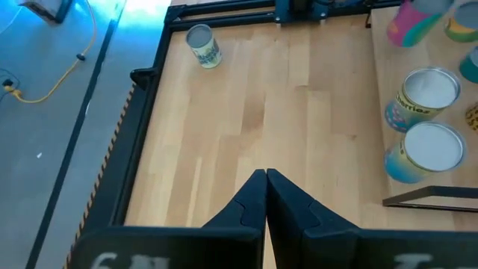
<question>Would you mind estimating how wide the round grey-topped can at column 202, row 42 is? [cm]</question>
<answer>roughly 5.7 cm</answer>
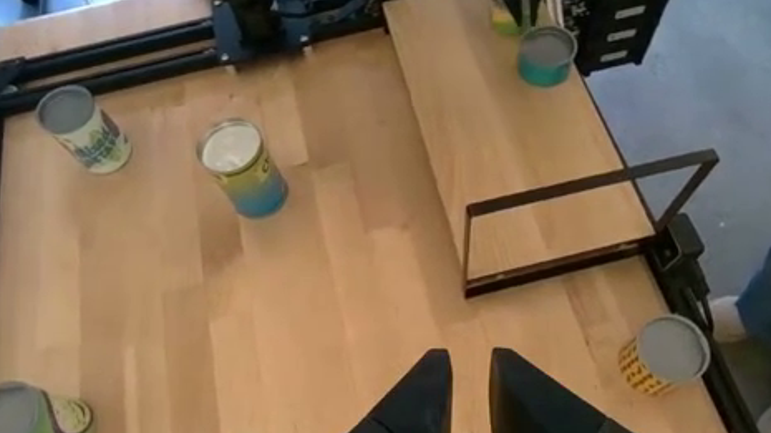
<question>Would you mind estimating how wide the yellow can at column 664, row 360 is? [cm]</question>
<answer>roughly 7.8 cm</answer>
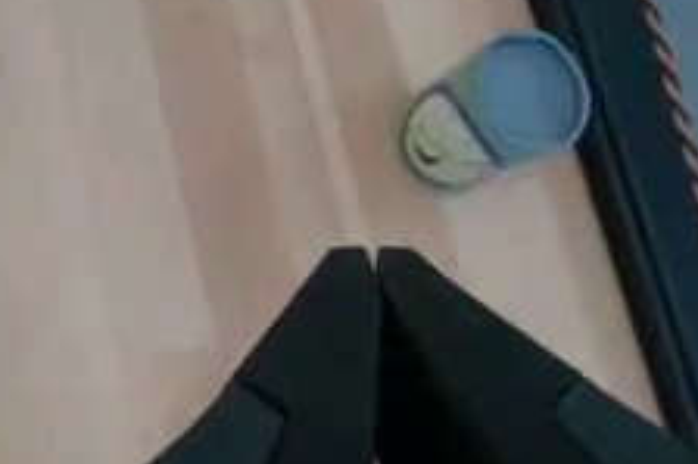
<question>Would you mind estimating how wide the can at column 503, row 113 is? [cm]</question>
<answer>roughly 5.8 cm</answer>
